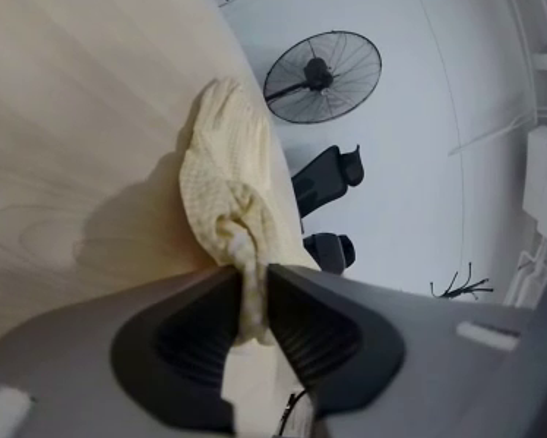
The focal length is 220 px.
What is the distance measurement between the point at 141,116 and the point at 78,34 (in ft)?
0.276

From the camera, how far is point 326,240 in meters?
1.600

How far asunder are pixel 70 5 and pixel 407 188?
2.244 metres

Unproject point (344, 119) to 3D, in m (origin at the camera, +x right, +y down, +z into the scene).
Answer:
(0.576, -0.749, 1.570)

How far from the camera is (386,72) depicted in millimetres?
1336

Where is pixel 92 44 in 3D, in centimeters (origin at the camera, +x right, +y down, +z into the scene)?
(-13.8, -12.4, 9.7)

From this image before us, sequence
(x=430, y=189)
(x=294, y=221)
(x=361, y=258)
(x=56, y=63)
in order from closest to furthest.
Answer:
(x=56, y=63) < (x=294, y=221) < (x=430, y=189) < (x=361, y=258)

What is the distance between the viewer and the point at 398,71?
132.0 centimetres

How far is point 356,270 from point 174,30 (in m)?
2.585

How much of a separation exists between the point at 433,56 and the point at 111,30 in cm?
207.5

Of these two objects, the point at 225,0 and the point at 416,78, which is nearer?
the point at 225,0

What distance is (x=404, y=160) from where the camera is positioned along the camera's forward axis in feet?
5.627

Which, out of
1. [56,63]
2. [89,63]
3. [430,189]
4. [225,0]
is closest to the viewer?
[56,63]

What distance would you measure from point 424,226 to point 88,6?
8.497 feet

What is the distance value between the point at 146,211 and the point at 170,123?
97 mm

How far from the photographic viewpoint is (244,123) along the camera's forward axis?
29.8 cm

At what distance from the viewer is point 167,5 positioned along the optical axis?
198mm

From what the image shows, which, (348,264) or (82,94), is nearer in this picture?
(82,94)

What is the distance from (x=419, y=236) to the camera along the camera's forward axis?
2.128m

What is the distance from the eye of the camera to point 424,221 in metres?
2.028

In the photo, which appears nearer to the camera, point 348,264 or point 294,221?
point 294,221

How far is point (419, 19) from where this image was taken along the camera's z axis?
42.23 inches

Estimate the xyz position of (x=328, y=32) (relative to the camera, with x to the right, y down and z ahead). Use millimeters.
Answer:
(295, -856, 794)
